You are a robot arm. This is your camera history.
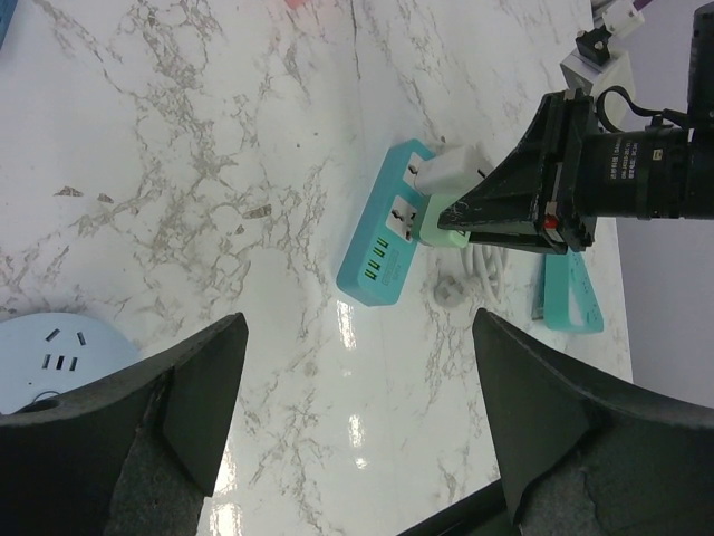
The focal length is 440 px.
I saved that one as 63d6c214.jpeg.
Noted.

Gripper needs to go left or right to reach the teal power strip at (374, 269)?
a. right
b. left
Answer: a
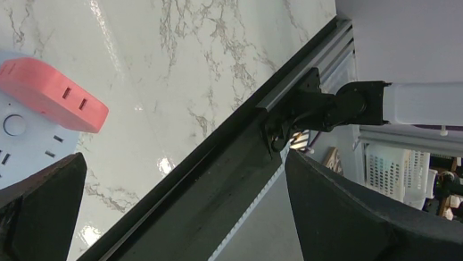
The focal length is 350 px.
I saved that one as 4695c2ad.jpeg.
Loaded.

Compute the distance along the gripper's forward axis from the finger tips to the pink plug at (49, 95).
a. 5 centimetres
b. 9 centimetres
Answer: a
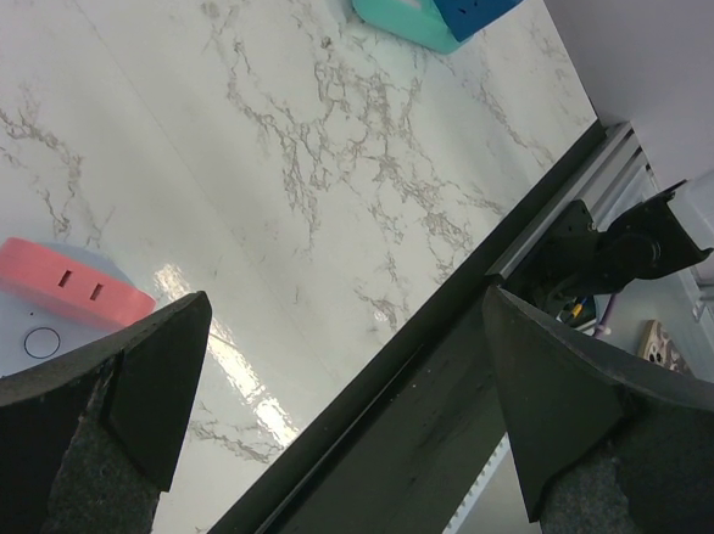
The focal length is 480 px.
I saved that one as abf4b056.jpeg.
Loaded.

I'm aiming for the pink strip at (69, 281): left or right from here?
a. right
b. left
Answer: b
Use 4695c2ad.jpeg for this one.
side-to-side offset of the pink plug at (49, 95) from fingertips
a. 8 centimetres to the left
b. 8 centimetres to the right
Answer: a
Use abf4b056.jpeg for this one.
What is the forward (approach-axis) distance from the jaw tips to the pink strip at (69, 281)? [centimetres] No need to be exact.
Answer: 3 centimetres
